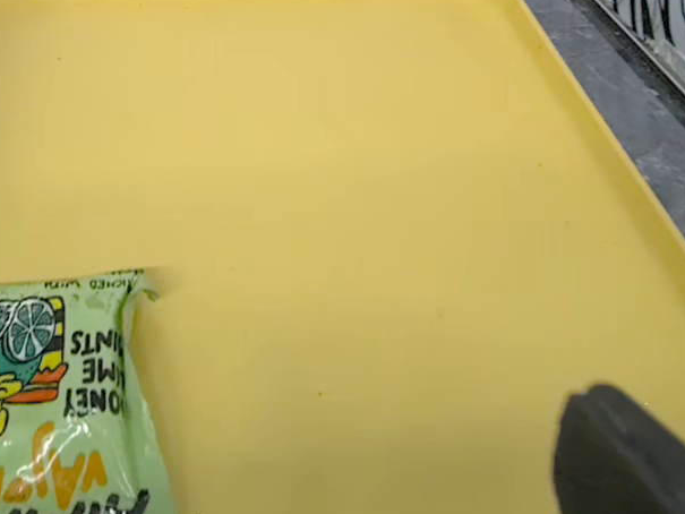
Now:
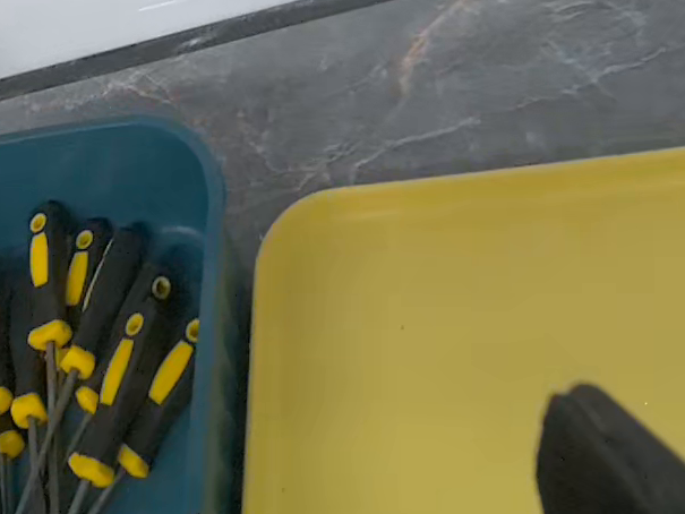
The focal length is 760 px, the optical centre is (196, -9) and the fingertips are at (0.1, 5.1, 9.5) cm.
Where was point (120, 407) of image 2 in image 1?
out of view
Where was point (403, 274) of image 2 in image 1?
[72, 28]
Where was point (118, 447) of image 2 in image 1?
out of view
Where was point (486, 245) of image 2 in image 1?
[138, 12]
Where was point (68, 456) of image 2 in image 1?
out of view
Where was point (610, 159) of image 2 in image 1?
out of view
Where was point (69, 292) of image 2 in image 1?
out of view
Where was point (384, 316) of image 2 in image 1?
[45, 47]
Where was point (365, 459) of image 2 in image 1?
[4, 124]
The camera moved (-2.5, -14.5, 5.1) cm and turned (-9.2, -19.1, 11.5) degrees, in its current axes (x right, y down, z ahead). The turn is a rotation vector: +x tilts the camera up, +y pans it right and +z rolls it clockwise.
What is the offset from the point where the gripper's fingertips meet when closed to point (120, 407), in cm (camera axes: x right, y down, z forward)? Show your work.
In image 1: out of view, so can't triangulate
Depth by eye ≈ 28.4 cm
Right of the camera ≈ -2.8 cm
Down from the camera ≈ 14.5 cm
Offset = (right, down, depth) - fingertips = (-2.8, 14.5, 28.4) - (0.1, 5.1, 9.5) = (-2.9, 9.4, 18.9) cm
Is that point where the fingertips would close? no
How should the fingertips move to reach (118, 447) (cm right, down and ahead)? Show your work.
In image 1: out of view, so can't triangulate
Depth by eye ≈ 27.9 cm
Right of the camera ≈ -2.9 cm
Down from the camera ≈ 15.6 cm
Offset = (right, down, depth) - fingertips = (-2.9, 15.6, 27.9) - (0.1, 5.1, 9.5) = (-3.0, 10.5, 18.4) cm
Is that point where the fingertips would close? no
